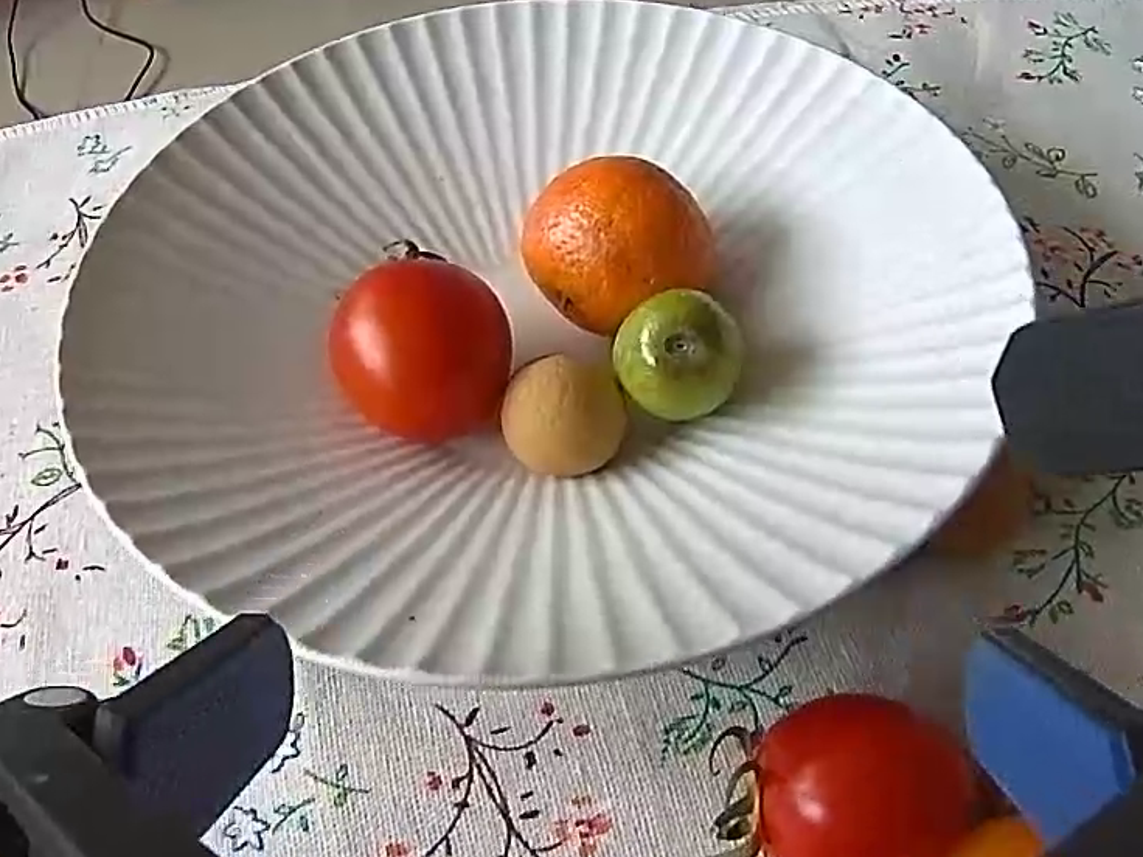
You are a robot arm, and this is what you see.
Operator: If the camera had to face the plate near (x=875, y=284) squarely, which way would it rotate, left or right?
Robot: right
Operator: Which would a vertical shutter slit moving right-to-left across the frame expose first, the red tomato near (x=416, y=340) or the tangerine near (x=615, y=228)?
Robot: the tangerine
Operator: To stop the red tomato near (x=416, y=340) from being pushed sideways into the green fruit near (x=676, y=354), which side of the red tomato near (x=416, y=340) should a stopper go on, right or left, as the camera sees it?
Robot: right
Operator: If the plate near (x=875, y=284) were pushed to the right in the image, would it end up nearer the photo's centre?
Robot: no
